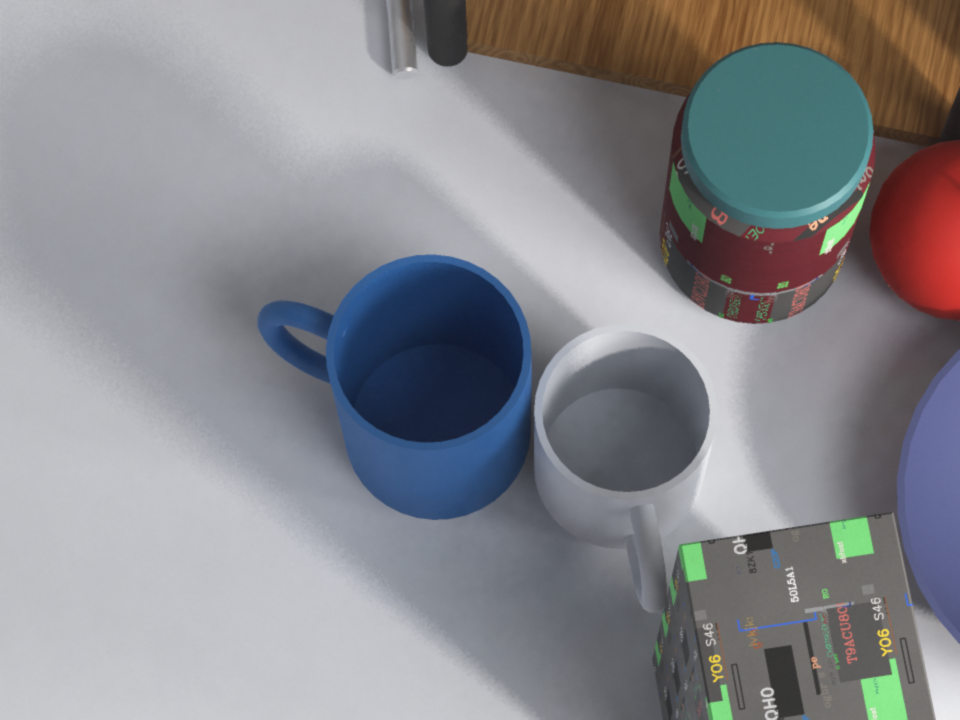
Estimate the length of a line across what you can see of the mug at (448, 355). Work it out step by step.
Real span ≈ 8.4 cm
Opposite edges: (342, 428), (520, 307)
Span in pixels = √((520 − 342)² + (428 − 307)²) = 215 px
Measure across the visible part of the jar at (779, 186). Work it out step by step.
Real span ≈ 7.6 cm
Opposite edges: (670, 154), (859, 211)
Span in pixels = √((859 − 670)² + (211 − 154)²) = 197 px
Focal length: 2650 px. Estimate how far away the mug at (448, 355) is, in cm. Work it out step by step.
Depth = focal length × real span ÷ span in pixels = 2650 × 8.4 ÷ 215 = 103.5 cm
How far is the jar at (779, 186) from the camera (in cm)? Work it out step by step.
Depth = focal length × real span ÷ span in pixels = 2650 × 7.6 ÷ 197 = 102.2 cm
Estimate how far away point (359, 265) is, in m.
1.131
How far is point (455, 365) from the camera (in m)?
1.112
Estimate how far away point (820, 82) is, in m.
1.017
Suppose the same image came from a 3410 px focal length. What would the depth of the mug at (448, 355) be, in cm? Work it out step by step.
Depth = focal length × real span ÷ span in pixels = 3410 × 8.4 ÷ 215 = 133.2 cm
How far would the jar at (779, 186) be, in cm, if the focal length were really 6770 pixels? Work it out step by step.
Depth = focal length × real span ÷ span in pixels = 6770 × 7.6 ÷ 197 = 261.2 cm
